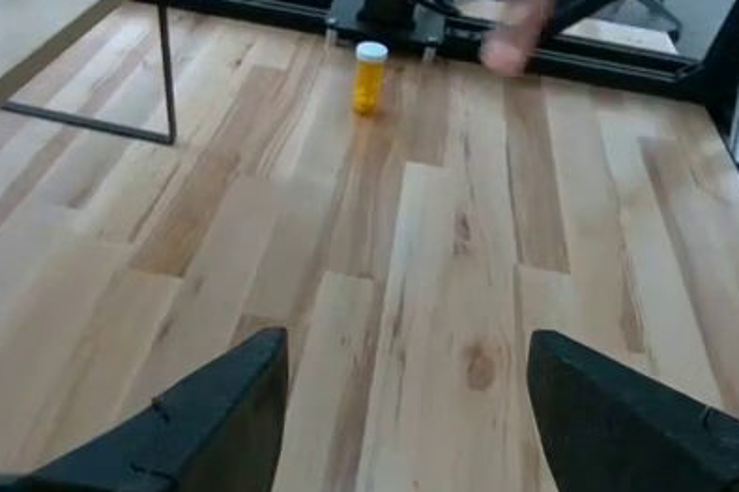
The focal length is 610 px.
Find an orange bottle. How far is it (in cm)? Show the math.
Pixel: (369, 79)
Edges: (367, 116), (372, 42)
Size in the image = sqrt((372 - 367)**2 + (116 - 42)**2) = 74 px
Physical size ~ 6.6 cm
Depth = focal length * physical size / size in the image = 610 * 6.6 / 74 = 54.4 cm
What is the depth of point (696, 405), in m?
0.076
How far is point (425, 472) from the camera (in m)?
0.323
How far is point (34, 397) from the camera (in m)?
0.325
